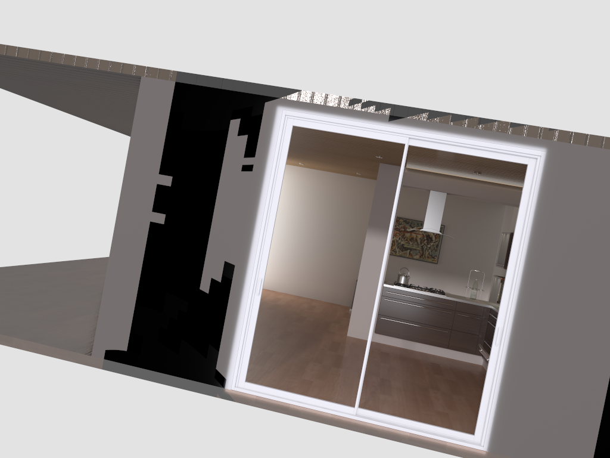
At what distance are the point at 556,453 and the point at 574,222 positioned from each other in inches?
76.6

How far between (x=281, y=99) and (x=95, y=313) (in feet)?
12.4

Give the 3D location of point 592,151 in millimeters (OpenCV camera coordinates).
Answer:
(2396, -643, 4404)

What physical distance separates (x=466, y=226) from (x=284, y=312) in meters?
4.27

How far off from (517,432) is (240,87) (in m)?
3.87

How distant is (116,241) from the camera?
16.4 ft

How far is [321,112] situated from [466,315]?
4431 mm

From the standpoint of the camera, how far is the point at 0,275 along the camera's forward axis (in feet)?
25.5

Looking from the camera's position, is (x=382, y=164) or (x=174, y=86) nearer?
(x=174, y=86)

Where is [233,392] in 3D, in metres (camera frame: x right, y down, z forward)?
(-0.66, 1.49, 4.84)

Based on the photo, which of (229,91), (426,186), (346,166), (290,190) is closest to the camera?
(229,91)

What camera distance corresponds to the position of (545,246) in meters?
4.45

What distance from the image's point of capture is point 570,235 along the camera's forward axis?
174 inches

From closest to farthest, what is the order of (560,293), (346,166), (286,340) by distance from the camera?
(560,293), (286,340), (346,166)

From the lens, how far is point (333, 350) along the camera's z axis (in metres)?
7.03

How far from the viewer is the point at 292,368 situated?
587 cm

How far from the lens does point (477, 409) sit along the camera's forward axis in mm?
5639

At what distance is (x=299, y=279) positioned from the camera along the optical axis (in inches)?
442

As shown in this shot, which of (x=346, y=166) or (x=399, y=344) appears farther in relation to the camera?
(x=346, y=166)

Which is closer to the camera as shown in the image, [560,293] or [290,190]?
[560,293]

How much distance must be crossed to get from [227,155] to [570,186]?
2.99 metres

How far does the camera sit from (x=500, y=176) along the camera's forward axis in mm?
7075

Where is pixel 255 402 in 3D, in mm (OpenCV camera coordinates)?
(-453, 1577, 4814)
